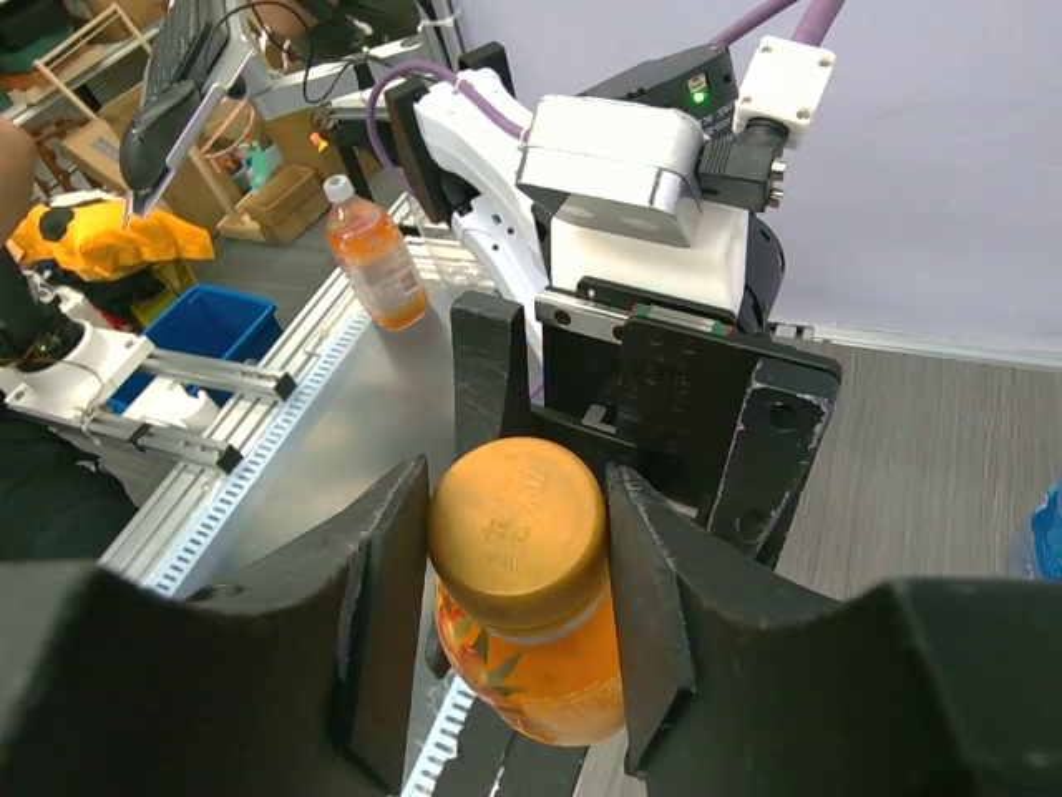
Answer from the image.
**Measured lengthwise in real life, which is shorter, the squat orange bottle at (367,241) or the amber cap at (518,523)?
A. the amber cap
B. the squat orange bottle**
A.

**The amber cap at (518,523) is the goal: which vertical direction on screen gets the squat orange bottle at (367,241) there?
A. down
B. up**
A.

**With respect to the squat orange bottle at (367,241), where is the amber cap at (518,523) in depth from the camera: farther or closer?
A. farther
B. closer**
B.

